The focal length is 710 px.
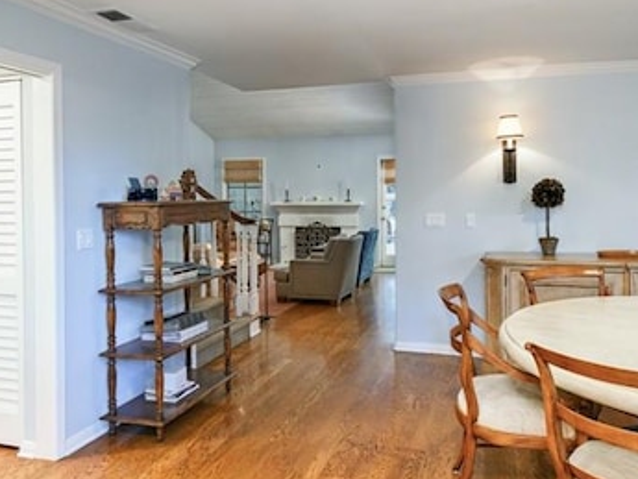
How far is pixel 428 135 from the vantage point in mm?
5902

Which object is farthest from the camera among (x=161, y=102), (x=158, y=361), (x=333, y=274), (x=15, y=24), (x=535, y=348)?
(x=333, y=274)

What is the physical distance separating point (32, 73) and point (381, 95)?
23.5ft

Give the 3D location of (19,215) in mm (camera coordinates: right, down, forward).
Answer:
(-1475, -123, 3392)

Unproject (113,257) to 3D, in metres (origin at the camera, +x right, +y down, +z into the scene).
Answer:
(-1.13, 0.10, 3.84)

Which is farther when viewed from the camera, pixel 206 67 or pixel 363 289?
pixel 363 289

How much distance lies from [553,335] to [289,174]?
10877 millimetres

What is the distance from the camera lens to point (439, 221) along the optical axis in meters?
5.92

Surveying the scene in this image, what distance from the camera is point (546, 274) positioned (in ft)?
12.8

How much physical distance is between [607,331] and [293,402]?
2216mm

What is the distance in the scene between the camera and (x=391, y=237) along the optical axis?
13.7 meters

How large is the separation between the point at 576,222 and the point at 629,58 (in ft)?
3.89

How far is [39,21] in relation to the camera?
328cm

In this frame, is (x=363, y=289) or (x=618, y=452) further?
(x=363, y=289)

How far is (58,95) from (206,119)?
839cm

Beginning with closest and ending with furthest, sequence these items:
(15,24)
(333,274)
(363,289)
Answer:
(15,24) → (333,274) → (363,289)

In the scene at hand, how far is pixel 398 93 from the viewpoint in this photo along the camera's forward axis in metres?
5.94

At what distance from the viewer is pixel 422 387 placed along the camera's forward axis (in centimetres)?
488

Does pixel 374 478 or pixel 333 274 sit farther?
pixel 333 274

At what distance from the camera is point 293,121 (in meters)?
11.6

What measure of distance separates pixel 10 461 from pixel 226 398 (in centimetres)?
156

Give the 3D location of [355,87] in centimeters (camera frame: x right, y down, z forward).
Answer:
(44, -191, 943)

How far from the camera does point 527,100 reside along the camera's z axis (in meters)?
5.73
